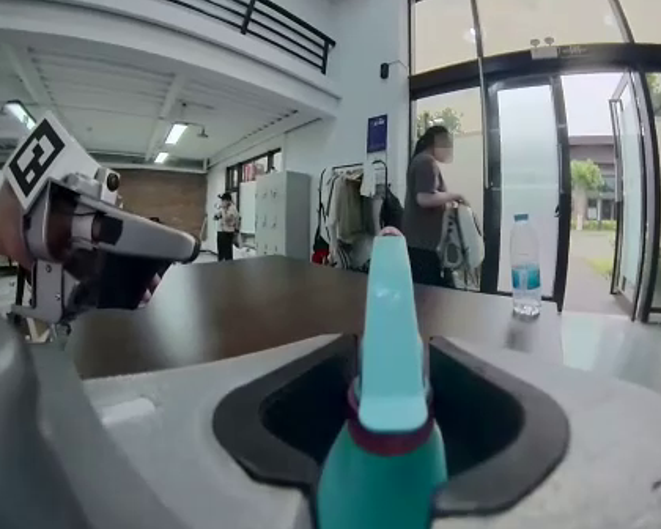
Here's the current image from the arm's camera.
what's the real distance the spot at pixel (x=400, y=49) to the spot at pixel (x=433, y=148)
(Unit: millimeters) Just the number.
1960
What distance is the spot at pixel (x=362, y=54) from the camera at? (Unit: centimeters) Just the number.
240
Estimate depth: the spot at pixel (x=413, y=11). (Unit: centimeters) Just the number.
199
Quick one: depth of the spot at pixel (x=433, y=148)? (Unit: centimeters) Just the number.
129
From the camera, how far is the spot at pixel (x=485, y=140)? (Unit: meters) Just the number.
1.80
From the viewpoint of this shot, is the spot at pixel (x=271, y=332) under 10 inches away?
Nope
